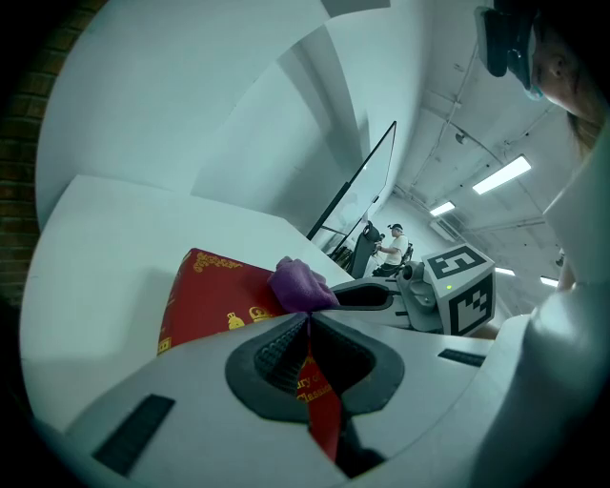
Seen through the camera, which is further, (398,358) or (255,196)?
(255,196)

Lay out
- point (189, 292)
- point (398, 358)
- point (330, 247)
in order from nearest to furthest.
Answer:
point (398, 358), point (189, 292), point (330, 247)

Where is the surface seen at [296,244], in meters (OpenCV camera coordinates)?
(-0.036, 0.010, 0.559)

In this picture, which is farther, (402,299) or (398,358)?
(402,299)

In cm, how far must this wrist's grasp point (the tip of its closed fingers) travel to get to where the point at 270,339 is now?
5.1

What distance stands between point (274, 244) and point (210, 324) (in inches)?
13.57

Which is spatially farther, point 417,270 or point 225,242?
point 225,242

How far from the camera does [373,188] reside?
130.3 cm

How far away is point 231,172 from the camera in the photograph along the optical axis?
559mm

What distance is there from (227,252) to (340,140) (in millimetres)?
1099

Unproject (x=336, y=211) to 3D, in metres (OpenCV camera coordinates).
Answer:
(0.206, -0.206, 0.935)

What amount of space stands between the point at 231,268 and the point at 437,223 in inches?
207.19

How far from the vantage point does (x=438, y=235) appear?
3.486 metres

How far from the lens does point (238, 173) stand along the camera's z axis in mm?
590

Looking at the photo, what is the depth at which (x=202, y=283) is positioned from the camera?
115 mm

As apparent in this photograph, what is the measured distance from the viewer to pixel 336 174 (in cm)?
122.6

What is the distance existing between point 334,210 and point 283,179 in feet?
1.191

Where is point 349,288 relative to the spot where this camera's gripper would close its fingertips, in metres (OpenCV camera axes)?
(0.049, 0.008, 0.070)

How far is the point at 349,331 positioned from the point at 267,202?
2.902 feet

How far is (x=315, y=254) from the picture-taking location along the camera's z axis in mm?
607

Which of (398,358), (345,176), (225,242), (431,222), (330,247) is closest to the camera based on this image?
(398,358)

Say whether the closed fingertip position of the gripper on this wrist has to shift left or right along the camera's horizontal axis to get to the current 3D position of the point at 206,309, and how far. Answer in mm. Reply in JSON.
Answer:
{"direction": "left", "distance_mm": 91}

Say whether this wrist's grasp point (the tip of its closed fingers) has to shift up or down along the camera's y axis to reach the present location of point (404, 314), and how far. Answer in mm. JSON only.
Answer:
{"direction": "down", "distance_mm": 19}

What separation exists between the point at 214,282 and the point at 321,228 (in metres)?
0.831

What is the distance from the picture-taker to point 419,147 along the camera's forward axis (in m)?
2.029

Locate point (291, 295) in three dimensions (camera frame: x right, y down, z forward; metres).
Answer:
(-0.016, 0.060, 0.152)

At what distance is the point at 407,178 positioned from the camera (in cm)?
323.2
